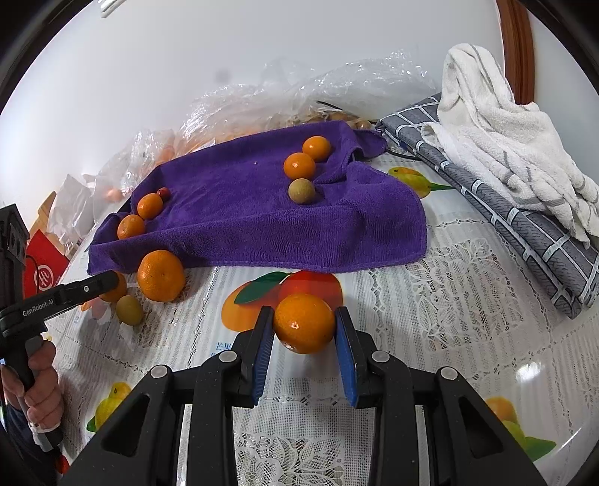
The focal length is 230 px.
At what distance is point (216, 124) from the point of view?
0.335 m

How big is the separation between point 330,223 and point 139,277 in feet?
0.499

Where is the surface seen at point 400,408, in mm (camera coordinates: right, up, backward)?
(28, -44, -52)

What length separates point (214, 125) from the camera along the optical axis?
33.5 cm

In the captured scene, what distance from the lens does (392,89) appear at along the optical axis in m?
0.250

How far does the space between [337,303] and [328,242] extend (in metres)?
0.039

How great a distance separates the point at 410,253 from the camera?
147 mm

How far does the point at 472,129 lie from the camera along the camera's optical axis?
156 mm

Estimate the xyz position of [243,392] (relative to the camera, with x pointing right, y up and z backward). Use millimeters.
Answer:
(-20, -46, -65)

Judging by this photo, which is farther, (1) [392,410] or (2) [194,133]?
(2) [194,133]

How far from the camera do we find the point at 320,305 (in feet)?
0.360

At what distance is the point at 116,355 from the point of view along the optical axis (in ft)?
0.457

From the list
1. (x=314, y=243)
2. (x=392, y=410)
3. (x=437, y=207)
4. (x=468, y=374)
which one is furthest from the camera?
(x=437, y=207)

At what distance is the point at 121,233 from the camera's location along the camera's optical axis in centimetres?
21.8

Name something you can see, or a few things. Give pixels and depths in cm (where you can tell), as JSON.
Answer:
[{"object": "loose longan", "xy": [129, 310], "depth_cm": 14.7}, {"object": "grey checked cloth", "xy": [516, 221]}, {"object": "red box", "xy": [45, 265]}, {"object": "white towel", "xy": [497, 123]}, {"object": "orange kumquat", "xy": [303, 322], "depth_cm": 10.2}]

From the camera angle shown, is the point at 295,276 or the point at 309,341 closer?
the point at 309,341

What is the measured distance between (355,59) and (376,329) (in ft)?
1.392

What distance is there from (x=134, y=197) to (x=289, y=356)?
1.092ft
